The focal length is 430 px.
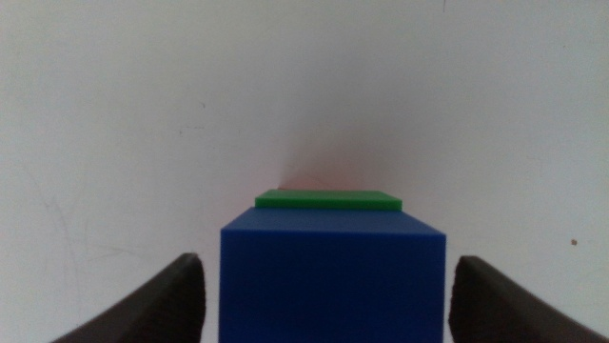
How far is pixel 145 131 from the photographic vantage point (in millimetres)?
231

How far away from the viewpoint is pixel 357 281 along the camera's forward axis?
0.392ft

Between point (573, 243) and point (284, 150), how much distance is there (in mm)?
168

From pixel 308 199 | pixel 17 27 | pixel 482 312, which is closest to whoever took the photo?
pixel 482 312

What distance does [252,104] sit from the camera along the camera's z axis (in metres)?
0.232

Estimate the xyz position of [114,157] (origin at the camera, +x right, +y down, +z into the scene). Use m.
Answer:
(-0.101, -0.007, 0.230)

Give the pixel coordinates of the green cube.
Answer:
(327,199)

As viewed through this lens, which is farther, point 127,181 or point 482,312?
point 127,181

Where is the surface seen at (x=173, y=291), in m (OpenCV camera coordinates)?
(-0.029, 0.027, 0.096)

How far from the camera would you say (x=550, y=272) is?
241 mm

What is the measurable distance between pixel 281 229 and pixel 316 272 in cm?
1.5

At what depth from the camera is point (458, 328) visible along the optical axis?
11.3 centimetres

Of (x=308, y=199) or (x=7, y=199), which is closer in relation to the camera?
(x=308, y=199)

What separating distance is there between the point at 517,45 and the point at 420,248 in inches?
6.36

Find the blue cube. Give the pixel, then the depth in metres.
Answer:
(332, 276), 0.119 metres

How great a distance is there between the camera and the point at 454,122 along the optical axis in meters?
0.237

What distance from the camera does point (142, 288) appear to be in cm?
9.5

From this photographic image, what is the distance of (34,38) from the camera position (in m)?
0.228

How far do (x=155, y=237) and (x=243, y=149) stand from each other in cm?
6.7
